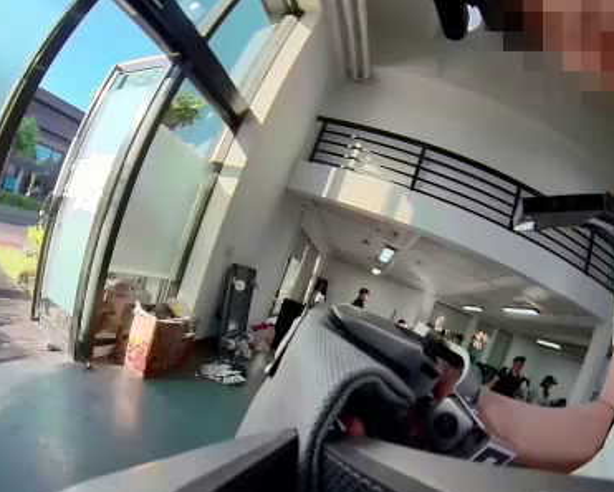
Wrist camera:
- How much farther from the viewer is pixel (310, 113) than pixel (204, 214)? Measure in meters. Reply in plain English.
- The offset in depth of pixel (310, 113) relative to pixel (204, 214) is 1.03 m.
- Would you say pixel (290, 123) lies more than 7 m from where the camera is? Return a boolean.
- false
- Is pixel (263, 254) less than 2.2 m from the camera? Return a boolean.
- false
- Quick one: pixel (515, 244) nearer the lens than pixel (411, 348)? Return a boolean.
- false
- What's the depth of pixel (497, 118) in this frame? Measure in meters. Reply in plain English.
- The camera's distance to pixel (497, 118) comes out to 3.41 m.
